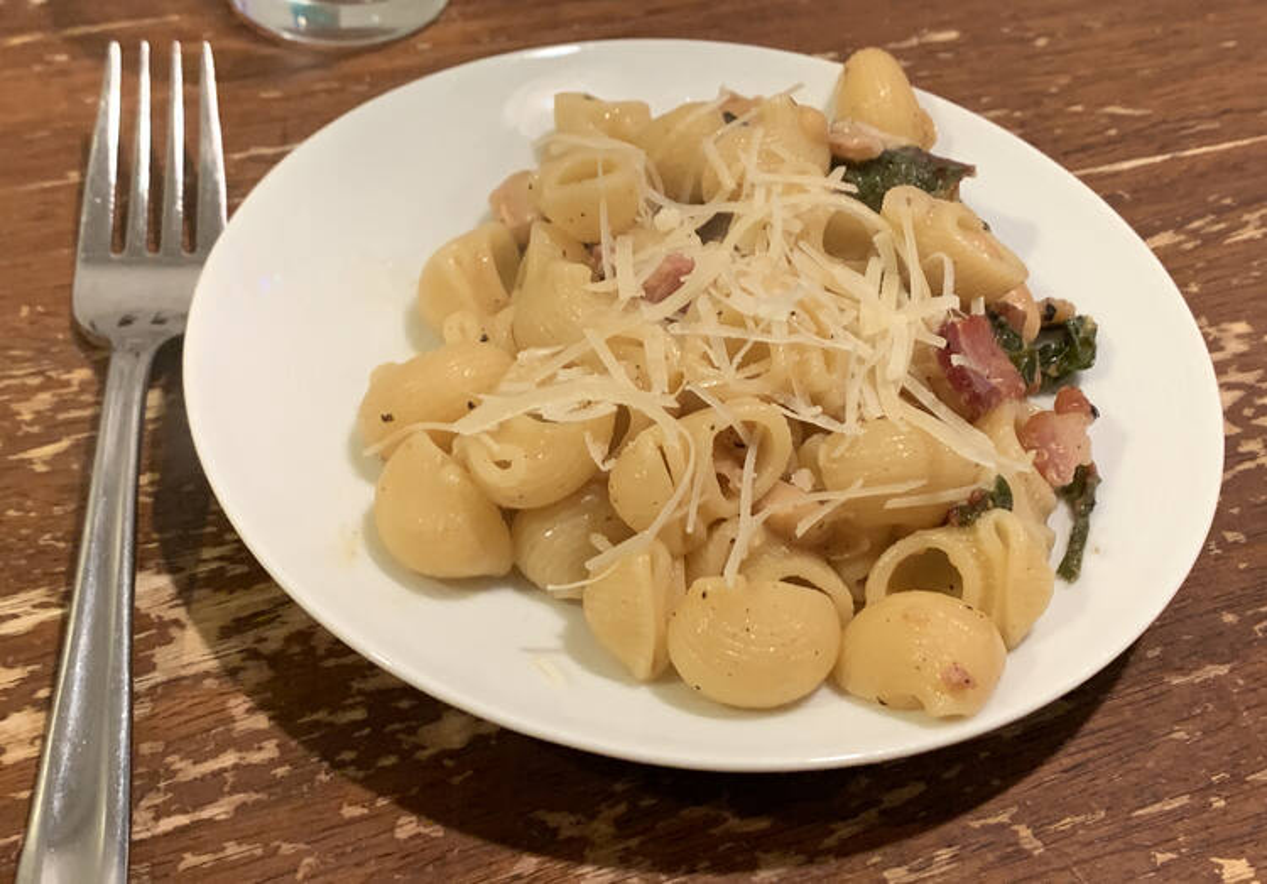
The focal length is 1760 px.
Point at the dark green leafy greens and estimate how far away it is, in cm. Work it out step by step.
Pixel: (906, 173)
Edge pixels: (845, 176), (975, 171)
Size in the image = √((975 − 845)² + (176 − 171)²) = 130 px
Real size ≈ 2.7 cm
Depth = focal length × real size ÷ size in the image = 1760 × 2.7 ÷ 130 = 36.6 cm
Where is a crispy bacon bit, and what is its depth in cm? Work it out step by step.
Pixel: (977, 365)
Edge pixels: (953, 320), (997, 404)
Size in the image = √((997 − 953)² + (404 − 320)²) = 95 px
Real size ≈ 1.8 cm
Depth = focal length × real size ÷ size in the image = 1760 × 1.8 ÷ 95 = 33.3 cm
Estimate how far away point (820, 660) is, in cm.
28.8
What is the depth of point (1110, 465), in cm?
32.5
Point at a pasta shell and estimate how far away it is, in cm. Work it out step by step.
Pixel: (973, 570)
Edge pixels: (877, 560), (1054, 580)
Size in the image = √((1054 − 877)² + (580 − 560)²) = 178 px
Real size ≈ 3.1 cm
Depth = focal length × real size ÷ size in the image = 1760 × 3.1 ÷ 178 = 30.7 cm
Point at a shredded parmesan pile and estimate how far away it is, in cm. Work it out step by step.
Pixel: (744, 333)
Edge pixels: (389, 440), (957, 303)
Size in the image = √((957 − 389)² + (440 − 303)²) = 584 px
Real size ≈ 10.6 cm
Depth = focal length × real size ÷ size in the image = 1760 × 10.6 ÷ 584 = 31.9 cm
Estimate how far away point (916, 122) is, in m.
0.378
